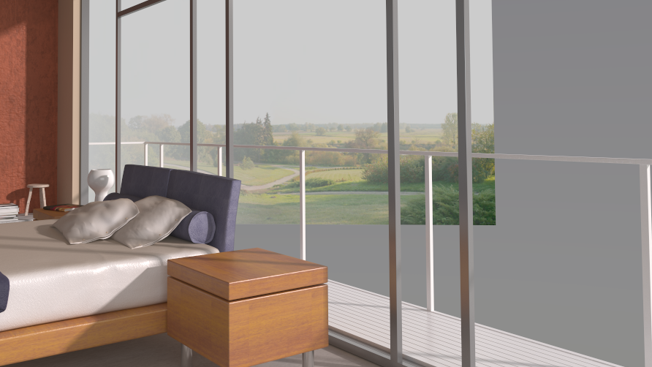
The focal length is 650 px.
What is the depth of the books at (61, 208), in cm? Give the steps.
Edges: (43, 208), (79, 207)
Real size ≈ 30.6 cm
Size in pixels = sqrt((79 - 43)^2 + (208 - 207)^2) = 36 px
Depth = focal length * real size / size in pixels = 650 * 30.6 / 36 = 552.5 cm
